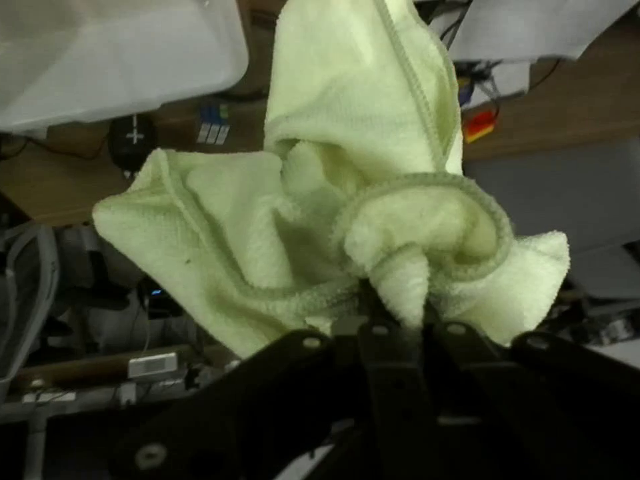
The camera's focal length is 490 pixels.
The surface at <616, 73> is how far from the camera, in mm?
1144 millimetres
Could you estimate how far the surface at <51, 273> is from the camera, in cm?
167.0 centimetres
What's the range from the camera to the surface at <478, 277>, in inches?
5.9 inches
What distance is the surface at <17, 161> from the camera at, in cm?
101.9 centimetres
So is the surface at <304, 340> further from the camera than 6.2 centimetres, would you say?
Yes
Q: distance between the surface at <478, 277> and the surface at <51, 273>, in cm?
181.4 centimetres
